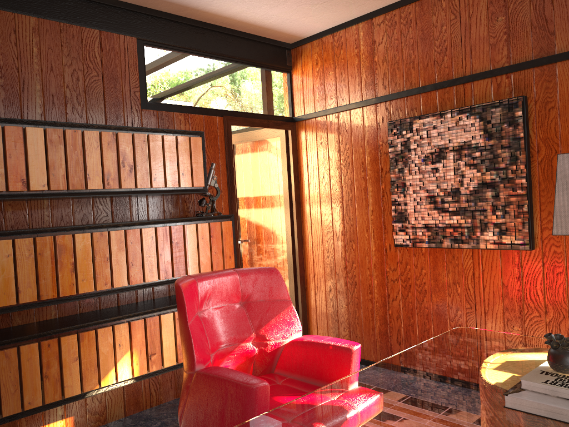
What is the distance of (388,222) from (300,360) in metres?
1.60

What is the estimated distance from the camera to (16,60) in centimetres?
267

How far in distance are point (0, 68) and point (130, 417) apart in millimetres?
2140

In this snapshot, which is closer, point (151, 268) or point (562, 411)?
point (562, 411)

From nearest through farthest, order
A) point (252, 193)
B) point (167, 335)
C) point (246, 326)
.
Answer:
1. point (246, 326)
2. point (167, 335)
3. point (252, 193)

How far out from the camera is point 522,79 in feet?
9.21

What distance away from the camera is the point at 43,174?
2.45 meters

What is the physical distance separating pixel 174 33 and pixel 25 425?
255 cm

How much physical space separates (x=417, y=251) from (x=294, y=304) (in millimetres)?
1257

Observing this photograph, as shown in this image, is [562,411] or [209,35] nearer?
[562,411]

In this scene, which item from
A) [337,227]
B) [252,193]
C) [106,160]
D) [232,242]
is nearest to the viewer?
[106,160]

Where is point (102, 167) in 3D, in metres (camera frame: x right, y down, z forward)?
(-0.99, -0.25, 2.68)

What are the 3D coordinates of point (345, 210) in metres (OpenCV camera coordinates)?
(0.47, -0.02, 3.79)

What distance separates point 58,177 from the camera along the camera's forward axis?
250 centimetres

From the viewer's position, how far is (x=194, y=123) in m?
3.45

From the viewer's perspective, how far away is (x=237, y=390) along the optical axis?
1.69 m

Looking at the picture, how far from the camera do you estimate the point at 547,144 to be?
2.73 m

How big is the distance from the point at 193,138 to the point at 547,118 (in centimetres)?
205

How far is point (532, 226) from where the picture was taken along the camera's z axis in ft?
9.12

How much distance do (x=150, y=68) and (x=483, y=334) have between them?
100 inches

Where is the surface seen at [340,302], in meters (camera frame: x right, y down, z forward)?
(0.44, 0.70, 3.88)

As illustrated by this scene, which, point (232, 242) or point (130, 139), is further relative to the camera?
point (232, 242)

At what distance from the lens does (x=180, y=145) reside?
3.00m
